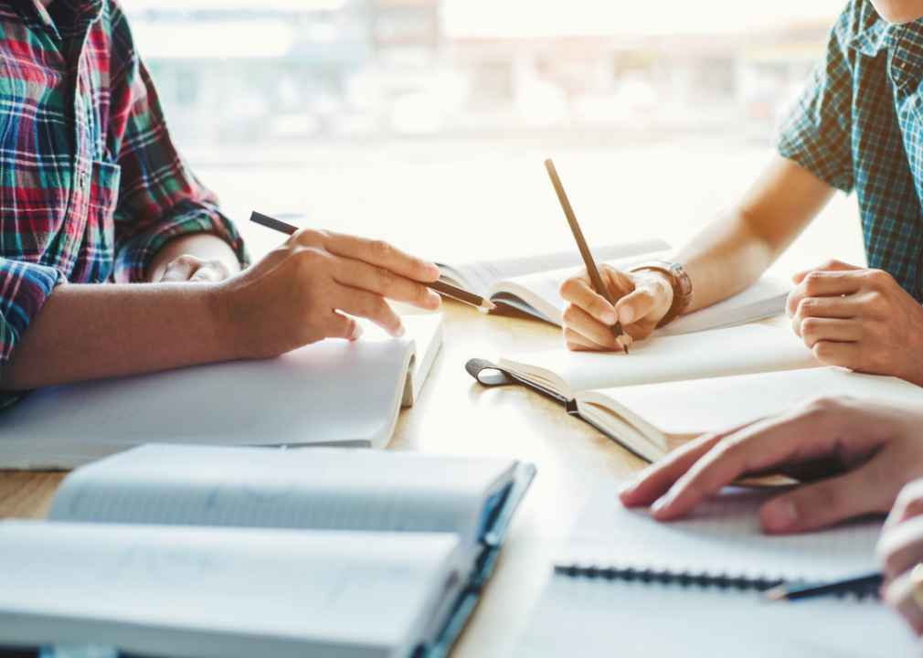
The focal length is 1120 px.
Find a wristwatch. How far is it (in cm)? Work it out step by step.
Pixel: (676, 284)
Edges: (660, 260), (682, 313)
Apparent size = sqrt((682 - 660)^2 + (313 - 260)^2) = 57 px
Physical size: about 4.4 cm
Distance from the camera = focal length * physical size / apparent size = 1120 * 4.4 / 57 = 86.5 cm
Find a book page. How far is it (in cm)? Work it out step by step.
Pixel: (284, 489)
Edges: (59, 489), (498, 489)
Apparent size = 498 - 59 = 439 px
Physical size: about 20.7 cm
Distance from the camera = focal length * physical size / apparent size = 1120 * 20.7 / 439 = 52.8 cm
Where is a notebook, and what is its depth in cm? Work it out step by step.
Pixel: (705, 587)
Edges: (550, 581), (907, 626)
Apparent size = sqrt((907 - 550)^2 + (626 - 581)^2) = 360 px
Physical size: about 15.6 cm
Distance from the camera = focal length * physical size / apparent size = 1120 * 15.6 / 360 = 48.5 cm
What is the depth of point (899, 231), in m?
0.982
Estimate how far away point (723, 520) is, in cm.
52.7
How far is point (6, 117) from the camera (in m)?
0.791
